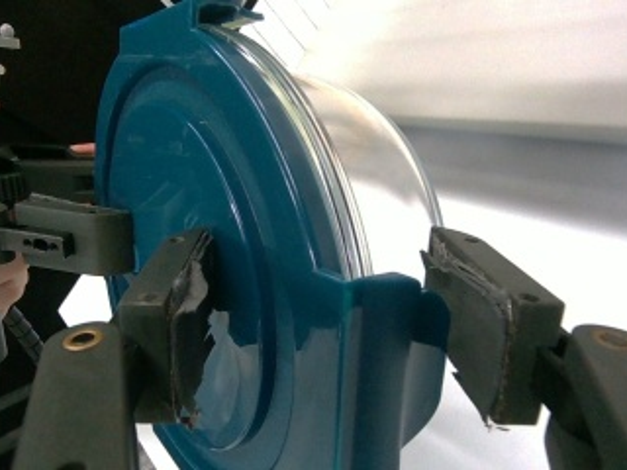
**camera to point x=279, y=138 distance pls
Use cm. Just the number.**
7.7

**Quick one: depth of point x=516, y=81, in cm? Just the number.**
25.1

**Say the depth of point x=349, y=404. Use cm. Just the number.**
7.2

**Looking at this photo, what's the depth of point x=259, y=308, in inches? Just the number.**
3.2

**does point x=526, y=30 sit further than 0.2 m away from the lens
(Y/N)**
Y

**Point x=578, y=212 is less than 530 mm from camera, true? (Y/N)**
Y

